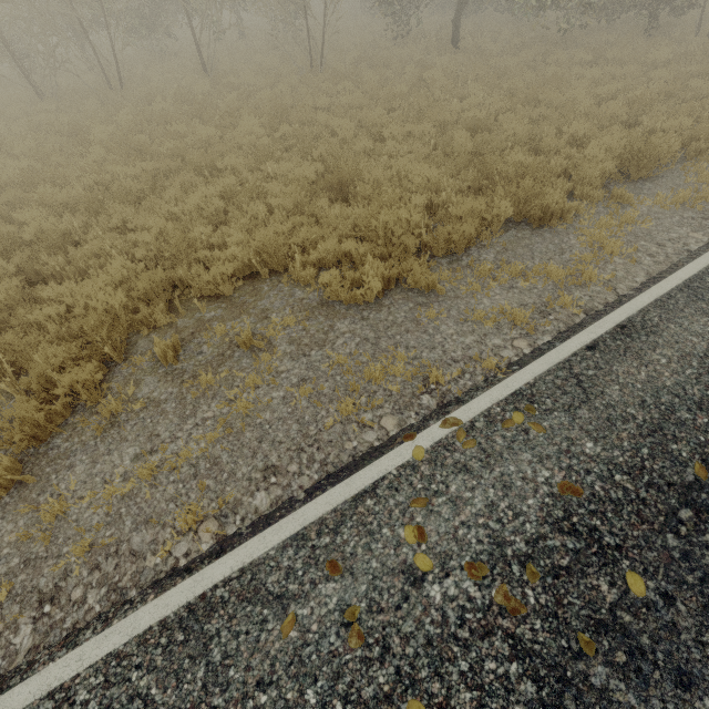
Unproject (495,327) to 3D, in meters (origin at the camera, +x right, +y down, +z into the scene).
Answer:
(1.86, -0.36, 4.66)

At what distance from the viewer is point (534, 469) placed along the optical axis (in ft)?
10.4

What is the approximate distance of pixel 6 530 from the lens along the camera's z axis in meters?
3.37

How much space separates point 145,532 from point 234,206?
246 inches

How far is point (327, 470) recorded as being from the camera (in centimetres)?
349

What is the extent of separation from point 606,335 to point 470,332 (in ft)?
5.06

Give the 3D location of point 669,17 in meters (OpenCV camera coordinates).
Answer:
(13.45, -14.40, 15.13)

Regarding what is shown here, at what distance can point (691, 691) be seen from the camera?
7.06 ft

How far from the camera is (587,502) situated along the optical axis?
2941 millimetres

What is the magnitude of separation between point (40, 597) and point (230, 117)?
11.7m

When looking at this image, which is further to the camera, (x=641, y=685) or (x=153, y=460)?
(x=153, y=460)

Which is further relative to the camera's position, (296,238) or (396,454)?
(296,238)

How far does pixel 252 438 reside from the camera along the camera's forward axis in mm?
3832

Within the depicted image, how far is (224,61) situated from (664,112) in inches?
699

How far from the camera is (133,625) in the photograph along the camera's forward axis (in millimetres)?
2670

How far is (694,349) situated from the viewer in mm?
3922

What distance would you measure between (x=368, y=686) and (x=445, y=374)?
2.87 meters

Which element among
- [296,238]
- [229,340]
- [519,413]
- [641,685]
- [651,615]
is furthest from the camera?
[296,238]

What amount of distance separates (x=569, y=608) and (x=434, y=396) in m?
2.09

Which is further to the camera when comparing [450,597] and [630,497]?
[630,497]

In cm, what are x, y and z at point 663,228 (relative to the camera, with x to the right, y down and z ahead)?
(510, -208, 586)

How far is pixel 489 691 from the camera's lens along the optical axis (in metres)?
2.23

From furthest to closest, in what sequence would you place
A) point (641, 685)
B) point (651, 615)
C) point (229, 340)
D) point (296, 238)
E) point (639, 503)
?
1. point (296, 238)
2. point (229, 340)
3. point (639, 503)
4. point (651, 615)
5. point (641, 685)
